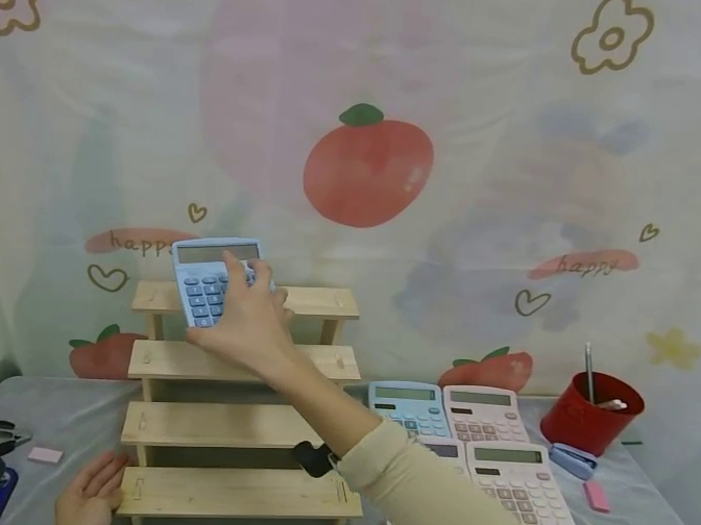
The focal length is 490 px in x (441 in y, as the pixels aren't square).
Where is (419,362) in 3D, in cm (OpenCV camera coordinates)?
(10.9, 18.1, 81.0)

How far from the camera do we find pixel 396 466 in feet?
1.254

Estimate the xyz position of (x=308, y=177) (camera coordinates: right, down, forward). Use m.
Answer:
(-0.051, -0.113, 0.595)

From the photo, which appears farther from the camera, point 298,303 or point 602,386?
point 602,386

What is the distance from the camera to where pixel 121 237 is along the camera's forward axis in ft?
1.954

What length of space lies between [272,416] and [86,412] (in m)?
0.313

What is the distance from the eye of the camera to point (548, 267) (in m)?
0.734

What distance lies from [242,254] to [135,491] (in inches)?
13.86

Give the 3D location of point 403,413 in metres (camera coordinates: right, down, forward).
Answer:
(0.082, 0.262, 0.767)

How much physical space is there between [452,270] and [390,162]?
200 millimetres

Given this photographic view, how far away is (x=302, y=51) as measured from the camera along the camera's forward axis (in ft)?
1.691

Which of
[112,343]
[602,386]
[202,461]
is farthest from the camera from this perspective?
[602,386]

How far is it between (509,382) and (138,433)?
2.031 feet

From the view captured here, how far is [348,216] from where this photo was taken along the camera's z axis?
2.102 feet

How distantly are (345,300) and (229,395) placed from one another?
0.249 m

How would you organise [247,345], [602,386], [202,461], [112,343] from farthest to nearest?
[602,386], [112,343], [202,461], [247,345]

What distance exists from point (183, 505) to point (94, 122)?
50.2 centimetres

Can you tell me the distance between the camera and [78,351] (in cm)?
68.0

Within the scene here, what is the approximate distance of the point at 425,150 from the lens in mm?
607

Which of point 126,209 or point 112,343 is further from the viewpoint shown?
point 112,343

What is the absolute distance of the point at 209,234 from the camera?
2.027 feet

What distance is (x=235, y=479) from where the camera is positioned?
569mm

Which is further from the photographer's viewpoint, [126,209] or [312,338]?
[312,338]
